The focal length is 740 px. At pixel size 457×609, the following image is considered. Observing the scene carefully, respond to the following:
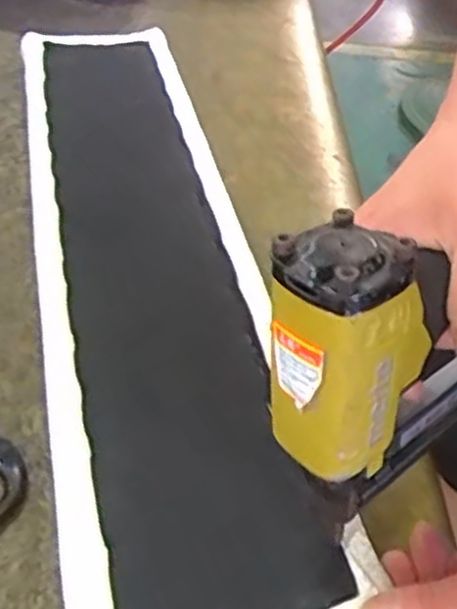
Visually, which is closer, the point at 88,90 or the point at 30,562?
the point at 30,562

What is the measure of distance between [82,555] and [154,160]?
293mm

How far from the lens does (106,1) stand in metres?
0.806

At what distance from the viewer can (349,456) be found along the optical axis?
11.37 inches

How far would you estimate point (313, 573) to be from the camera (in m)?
0.341

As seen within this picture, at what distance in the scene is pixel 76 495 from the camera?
371 mm

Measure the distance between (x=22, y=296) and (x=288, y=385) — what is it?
26.0 cm

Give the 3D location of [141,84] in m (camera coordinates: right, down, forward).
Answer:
(-0.074, -0.187, 0.619)

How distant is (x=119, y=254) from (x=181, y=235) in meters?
0.042

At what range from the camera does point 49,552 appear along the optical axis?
385mm

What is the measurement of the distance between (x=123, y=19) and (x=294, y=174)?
32.6 centimetres

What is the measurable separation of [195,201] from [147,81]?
0.168 meters

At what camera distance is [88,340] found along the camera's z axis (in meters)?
0.429

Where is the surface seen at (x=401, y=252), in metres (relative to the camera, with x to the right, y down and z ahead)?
(0.062, -0.019, 0.260)

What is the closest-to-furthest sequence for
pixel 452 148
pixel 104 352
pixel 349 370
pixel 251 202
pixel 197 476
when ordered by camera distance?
1. pixel 349 370
2. pixel 452 148
3. pixel 197 476
4. pixel 104 352
5. pixel 251 202

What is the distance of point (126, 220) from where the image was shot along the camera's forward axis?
501 mm

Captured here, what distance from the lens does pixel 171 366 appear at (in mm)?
414

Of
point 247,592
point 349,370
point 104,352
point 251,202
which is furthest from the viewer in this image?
point 251,202

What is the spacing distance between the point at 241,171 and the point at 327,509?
331mm

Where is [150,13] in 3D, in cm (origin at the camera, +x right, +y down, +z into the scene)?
(-8.9, -32.4, 79.7)

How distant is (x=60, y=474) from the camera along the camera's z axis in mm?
383

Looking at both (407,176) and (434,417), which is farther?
(434,417)

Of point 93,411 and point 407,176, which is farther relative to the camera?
point 93,411
